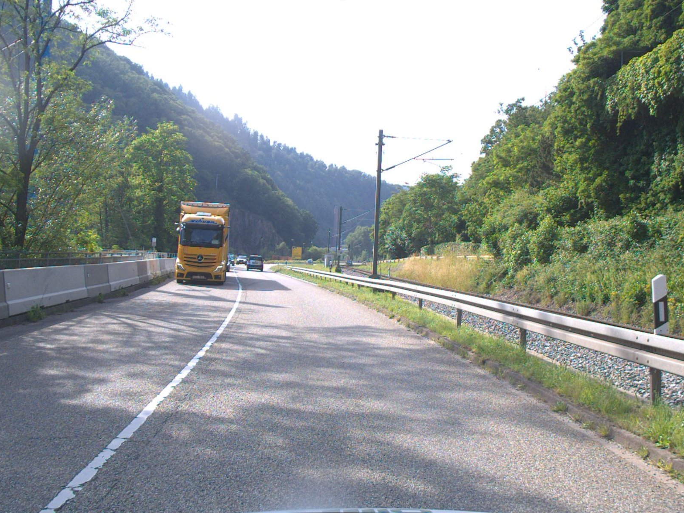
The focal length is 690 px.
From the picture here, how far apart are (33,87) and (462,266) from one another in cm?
2507

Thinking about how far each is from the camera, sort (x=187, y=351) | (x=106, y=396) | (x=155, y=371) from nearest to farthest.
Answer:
(x=106, y=396) → (x=155, y=371) → (x=187, y=351)

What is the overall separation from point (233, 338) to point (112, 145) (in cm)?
1578

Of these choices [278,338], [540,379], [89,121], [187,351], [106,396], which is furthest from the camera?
[89,121]

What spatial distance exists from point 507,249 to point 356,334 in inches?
853

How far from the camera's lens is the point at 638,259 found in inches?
853

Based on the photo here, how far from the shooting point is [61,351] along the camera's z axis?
36.0ft

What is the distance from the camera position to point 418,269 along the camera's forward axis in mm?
56088

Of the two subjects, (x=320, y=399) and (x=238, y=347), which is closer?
(x=320, y=399)

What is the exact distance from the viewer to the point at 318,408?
709cm

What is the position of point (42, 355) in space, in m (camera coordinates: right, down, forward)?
(-4.57, 1.44, 10.52)

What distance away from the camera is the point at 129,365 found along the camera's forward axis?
976 cm

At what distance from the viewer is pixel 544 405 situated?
24.3 feet

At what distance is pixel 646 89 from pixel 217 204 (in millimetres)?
21998

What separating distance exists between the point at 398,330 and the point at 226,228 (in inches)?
934

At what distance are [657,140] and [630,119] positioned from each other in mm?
2842

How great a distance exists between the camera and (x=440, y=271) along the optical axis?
46.1m

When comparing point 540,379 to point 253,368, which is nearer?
point 540,379

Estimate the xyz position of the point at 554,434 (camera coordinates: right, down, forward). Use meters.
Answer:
(1.85, 1.48, 6.03)

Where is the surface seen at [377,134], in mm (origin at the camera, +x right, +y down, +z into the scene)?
(1817, -5887, 35034)

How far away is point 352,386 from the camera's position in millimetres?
8419

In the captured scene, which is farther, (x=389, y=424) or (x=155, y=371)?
(x=155, y=371)

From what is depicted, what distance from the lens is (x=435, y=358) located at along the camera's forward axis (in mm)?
10962
